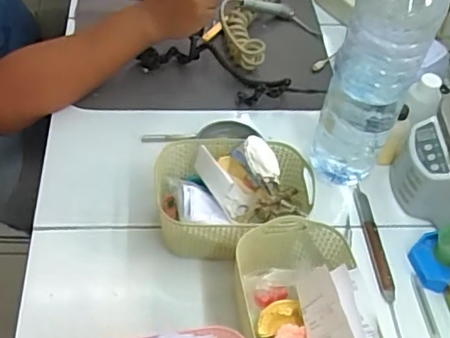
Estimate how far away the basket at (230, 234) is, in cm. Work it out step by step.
Edge pixels: (154, 193), (315, 193)
Real size ≈ 18.5 cm
Size in the image = 315 − 154 = 161 px
Focal length ≈ 560 px
Distance from the camera = focal length × real size / size in the image = 560 × 18.5 / 161 = 64.3 cm
